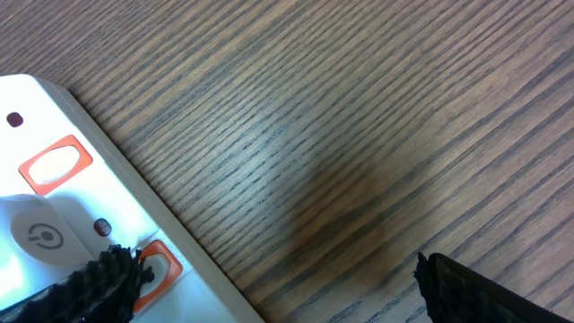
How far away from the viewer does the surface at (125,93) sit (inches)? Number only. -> 5.4
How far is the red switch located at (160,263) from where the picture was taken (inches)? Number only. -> 4.2
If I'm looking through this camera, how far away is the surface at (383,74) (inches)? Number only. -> 5.1
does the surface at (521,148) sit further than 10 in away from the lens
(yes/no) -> No.
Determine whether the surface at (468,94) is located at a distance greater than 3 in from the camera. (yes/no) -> Yes.
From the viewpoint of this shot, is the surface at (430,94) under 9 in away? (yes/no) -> Yes.
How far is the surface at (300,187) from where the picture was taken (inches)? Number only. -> 5.0
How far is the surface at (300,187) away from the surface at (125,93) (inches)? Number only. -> 3.7
